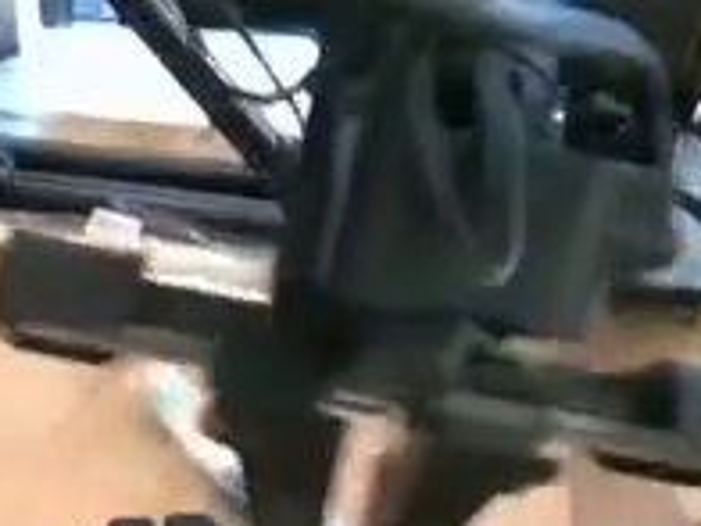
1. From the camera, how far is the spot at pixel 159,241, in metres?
0.636 m
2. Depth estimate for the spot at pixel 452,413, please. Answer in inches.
9.8 in
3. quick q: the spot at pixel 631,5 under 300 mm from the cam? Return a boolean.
false
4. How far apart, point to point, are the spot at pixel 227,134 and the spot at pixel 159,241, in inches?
2.7 in
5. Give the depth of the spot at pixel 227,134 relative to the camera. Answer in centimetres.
62.5 cm
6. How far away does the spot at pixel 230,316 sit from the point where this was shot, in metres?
0.253 m
